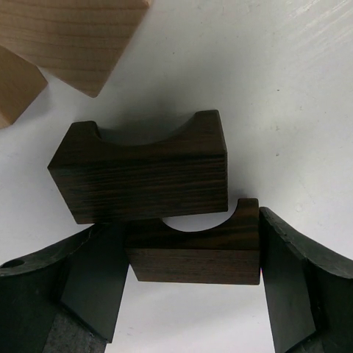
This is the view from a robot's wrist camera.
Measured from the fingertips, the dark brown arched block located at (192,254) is 1.2 inches away.
